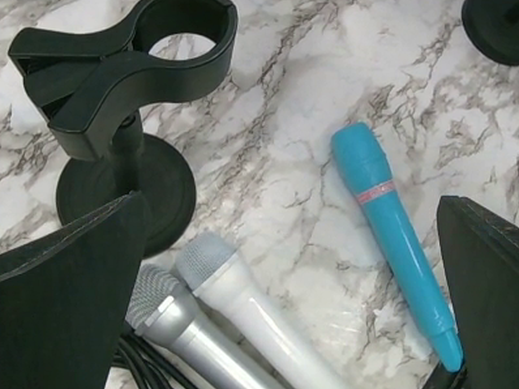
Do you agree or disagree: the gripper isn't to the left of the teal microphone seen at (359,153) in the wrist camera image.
disagree

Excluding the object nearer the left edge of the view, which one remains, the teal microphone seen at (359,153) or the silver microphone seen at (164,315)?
the teal microphone

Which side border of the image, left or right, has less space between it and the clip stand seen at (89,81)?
left

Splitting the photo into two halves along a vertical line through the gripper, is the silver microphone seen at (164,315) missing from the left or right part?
right

